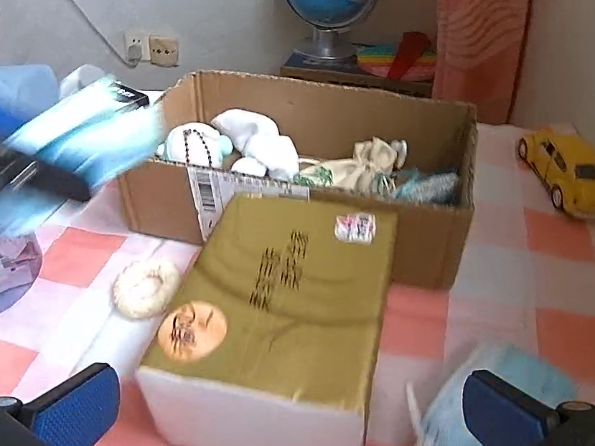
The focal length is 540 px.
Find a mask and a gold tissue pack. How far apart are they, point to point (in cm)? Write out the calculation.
Mask: at (96, 148), depth ≈ 20.1 cm
Gold tissue pack: at (283, 302), depth ≈ 23.6 cm
Gap in the image plane ≈ 9.7 cm
Depth gap = 23.6 − 20.1 = 3.5 cm
Distance = √(gap in the image plane² + depth gap²) = √(9.7² + 3.5²) = 10.3 cm
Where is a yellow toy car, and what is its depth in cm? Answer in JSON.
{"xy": [566, 173], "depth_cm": 38.1}
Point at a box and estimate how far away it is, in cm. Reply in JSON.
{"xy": [426, 230], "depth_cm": 29.4}
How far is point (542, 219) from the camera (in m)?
0.382
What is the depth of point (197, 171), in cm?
31.5
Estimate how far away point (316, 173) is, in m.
0.367
